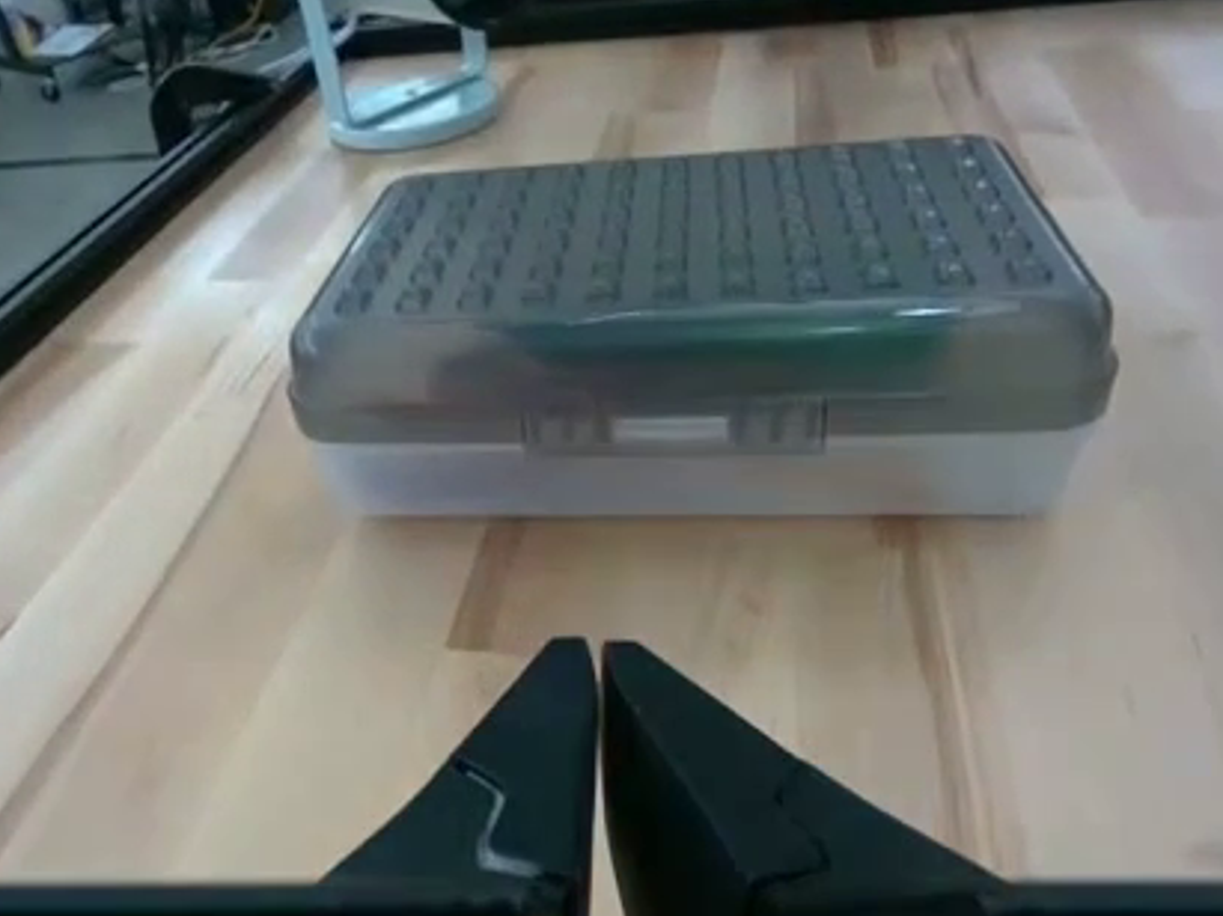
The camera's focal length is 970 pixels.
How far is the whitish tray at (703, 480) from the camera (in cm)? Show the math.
Real span ≈ 18.9 cm
Edges: (292, 332), (1110, 322)
Span in the image = √((1110 - 292)² + (332 - 322)²) = 818 px
Distance = focal length × real span / span in the image = 970 × 18.9 / 818 = 22.4 cm
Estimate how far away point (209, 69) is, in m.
0.578
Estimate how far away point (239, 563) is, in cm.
25.3
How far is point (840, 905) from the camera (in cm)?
4.8
